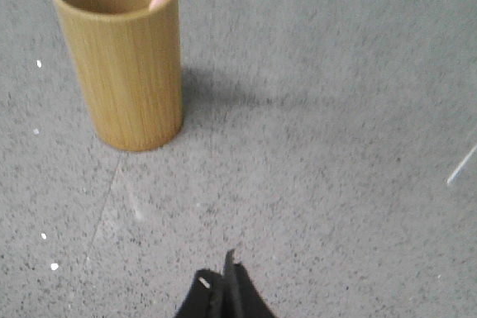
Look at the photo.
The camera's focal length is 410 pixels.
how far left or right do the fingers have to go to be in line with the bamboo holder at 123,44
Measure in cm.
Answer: left 6.2cm
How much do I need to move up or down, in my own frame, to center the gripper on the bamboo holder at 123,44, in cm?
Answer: up 6.5cm
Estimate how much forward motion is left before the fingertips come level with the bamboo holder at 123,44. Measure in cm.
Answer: 17.7cm
